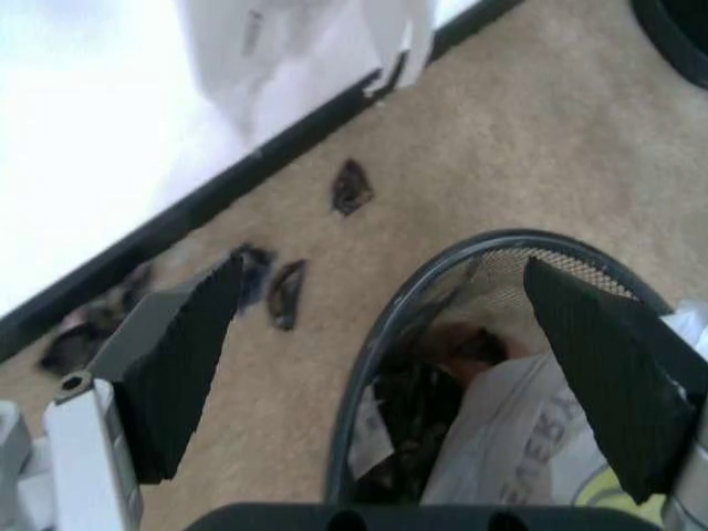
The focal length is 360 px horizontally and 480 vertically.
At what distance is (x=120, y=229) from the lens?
1.155ft

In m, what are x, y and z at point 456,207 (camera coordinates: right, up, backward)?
(0.149, 0.064, -0.513)

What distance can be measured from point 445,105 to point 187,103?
0.39 meters

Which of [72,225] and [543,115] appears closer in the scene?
[72,225]

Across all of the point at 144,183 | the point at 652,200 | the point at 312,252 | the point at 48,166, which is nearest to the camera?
the point at 48,166

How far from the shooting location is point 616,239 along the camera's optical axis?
549 millimetres

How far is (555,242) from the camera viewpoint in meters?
0.21

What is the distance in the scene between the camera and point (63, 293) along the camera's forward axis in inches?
14.22

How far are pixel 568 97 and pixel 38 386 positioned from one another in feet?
2.62

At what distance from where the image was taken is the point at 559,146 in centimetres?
57.4

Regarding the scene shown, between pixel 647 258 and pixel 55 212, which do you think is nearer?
pixel 55 212

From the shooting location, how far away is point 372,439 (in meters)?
0.41

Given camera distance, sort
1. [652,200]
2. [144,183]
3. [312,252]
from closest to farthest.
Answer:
1. [144,183]
2. [312,252]
3. [652,200]

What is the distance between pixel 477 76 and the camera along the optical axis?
0.57 meters

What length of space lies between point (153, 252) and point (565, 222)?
1.872 feet

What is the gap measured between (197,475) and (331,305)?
0.20m

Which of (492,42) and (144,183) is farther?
(492,42)

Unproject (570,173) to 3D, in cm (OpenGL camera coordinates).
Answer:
(34.5, 11.2, -56.5)

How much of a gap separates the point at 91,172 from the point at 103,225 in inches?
2.36

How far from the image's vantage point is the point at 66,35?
0.21 m

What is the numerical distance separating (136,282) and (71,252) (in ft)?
0.29

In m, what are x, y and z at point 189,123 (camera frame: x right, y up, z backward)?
(-0.145, 0.096, -0.319)

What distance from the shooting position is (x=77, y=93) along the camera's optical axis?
0.24 meters
